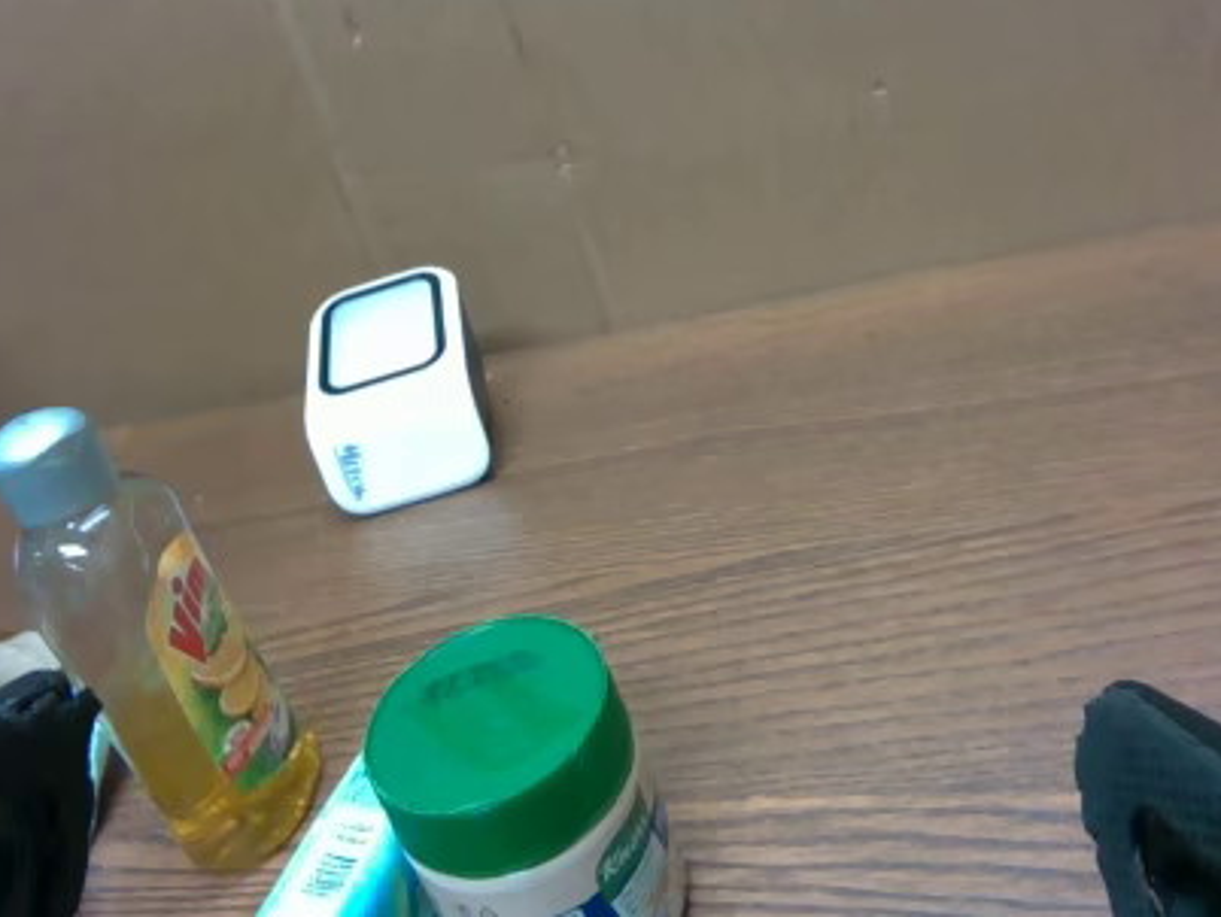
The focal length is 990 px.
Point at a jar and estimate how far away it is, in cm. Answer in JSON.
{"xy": [502, 751], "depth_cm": 23.7}
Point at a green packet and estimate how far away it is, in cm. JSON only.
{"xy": [347, 866], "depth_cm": 26.2}
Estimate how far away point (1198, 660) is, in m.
0.302
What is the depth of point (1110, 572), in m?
0.345
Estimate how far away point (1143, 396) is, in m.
0.431
